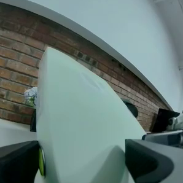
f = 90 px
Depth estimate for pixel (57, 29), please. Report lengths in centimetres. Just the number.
52.3

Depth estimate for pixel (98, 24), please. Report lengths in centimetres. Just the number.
52.3

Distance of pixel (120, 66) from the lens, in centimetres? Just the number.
88.6

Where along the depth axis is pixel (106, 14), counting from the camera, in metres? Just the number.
0.548

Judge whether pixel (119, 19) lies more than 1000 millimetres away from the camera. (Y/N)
N

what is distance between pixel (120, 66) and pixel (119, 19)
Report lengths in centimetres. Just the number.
41.9

